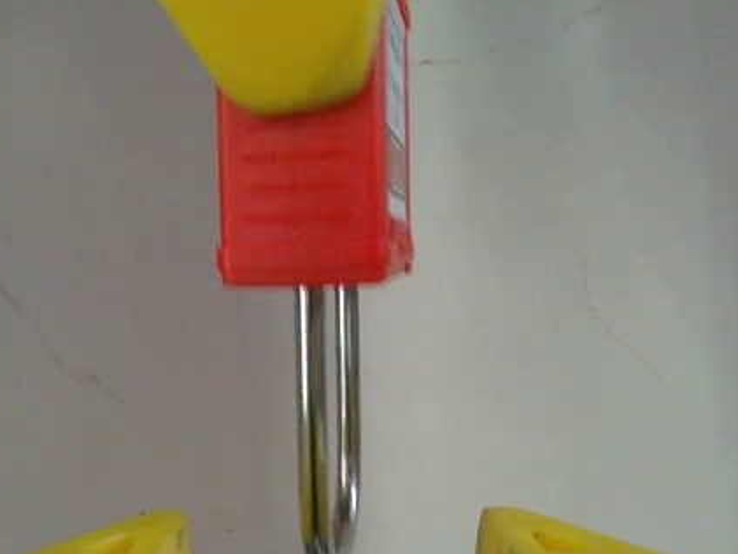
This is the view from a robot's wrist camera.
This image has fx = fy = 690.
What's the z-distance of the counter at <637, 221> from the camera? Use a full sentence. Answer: Looking through the camera, the counter at <637, 221> is about 23 cm away.
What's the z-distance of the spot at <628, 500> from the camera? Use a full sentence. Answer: Looking through the camera, the spot at <628, 500> is about 23 cm away.
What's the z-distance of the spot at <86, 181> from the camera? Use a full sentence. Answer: Looking through the camera, the spot at <86, 181> is about 29 cm away.
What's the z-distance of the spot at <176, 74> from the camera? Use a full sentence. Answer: Looking through the camera, the spot at <176, 74> is about 28 cm away.
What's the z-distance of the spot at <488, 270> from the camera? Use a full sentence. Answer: Looking through the camera, the spot at <488, 270> is about 24 cm away.
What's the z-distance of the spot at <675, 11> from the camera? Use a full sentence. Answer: Looking through the camera, the spot at <675, 11> is about 23 cm away.
